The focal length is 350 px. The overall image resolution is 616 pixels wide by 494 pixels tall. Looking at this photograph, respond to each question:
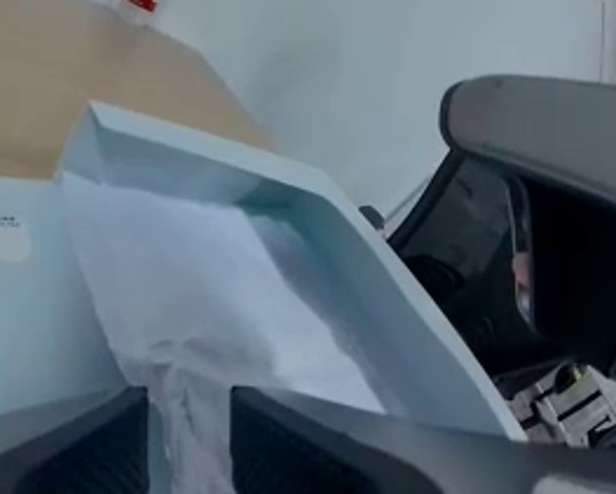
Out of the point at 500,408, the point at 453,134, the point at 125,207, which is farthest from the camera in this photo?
the point at 500,408

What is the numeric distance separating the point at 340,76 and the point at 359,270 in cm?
85.1

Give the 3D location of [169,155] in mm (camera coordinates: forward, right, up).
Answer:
(181, -75, 51)

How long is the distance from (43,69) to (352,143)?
3.605 feet

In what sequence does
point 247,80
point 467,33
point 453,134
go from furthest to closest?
point 467,33
point 247,80
point 453,134

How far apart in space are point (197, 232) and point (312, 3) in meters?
0.773

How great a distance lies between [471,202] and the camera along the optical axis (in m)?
0.742

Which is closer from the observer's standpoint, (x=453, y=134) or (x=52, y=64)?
(x=453, y=134)

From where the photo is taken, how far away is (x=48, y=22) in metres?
0.300

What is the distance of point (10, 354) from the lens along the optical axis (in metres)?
0.098

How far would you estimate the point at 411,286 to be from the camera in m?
0.275

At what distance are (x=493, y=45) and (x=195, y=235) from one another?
59.92 inches

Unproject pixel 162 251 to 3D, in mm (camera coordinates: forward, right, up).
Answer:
(183, -79, -3)

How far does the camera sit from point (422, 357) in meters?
0.253

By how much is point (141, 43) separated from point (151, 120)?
0.422 m

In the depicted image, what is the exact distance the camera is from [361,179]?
145.5 cm

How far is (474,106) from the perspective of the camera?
0.325 ft

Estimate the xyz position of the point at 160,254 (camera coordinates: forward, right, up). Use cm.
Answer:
(18.0, -7.9, -0.5)

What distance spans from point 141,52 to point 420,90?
3.431 ft

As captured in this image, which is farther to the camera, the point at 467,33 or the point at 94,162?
the point at 467,33

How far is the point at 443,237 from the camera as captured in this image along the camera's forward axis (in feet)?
2.636

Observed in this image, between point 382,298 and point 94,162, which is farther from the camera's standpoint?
point 382,298

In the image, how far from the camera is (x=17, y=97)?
0.188 m
